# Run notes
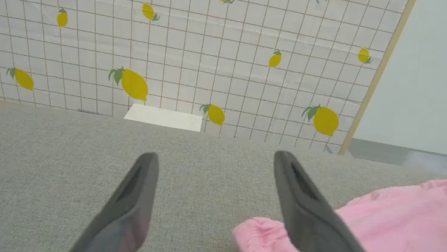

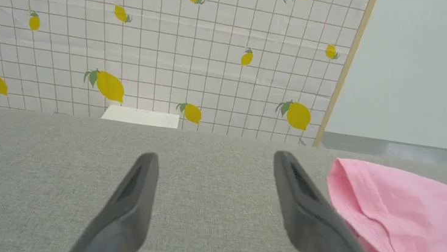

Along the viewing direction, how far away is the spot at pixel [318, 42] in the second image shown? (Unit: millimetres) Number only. 855
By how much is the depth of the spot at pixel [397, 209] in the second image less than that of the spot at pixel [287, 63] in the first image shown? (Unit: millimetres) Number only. 602
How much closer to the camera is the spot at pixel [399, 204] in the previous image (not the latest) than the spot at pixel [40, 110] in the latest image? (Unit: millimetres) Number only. 593
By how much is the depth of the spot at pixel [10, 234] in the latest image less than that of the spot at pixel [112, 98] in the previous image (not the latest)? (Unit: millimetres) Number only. 687
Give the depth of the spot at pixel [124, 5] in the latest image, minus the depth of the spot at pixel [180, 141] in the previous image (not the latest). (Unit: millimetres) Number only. 405
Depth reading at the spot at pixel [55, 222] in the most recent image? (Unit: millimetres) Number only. 227
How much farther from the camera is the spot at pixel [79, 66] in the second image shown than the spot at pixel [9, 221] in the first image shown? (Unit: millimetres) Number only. 628
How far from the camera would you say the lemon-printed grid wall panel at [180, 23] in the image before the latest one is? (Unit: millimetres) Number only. 792
